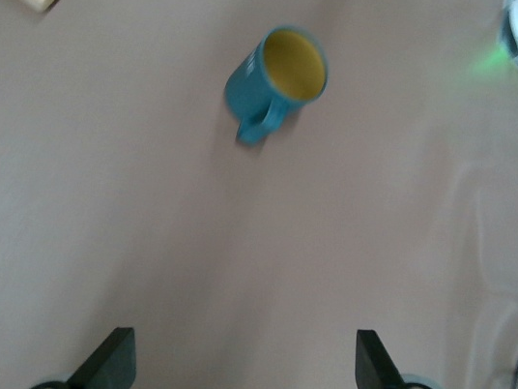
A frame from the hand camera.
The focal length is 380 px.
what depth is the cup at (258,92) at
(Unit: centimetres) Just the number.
37.5
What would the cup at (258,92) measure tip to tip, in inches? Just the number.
4.6
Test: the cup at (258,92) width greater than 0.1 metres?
nope
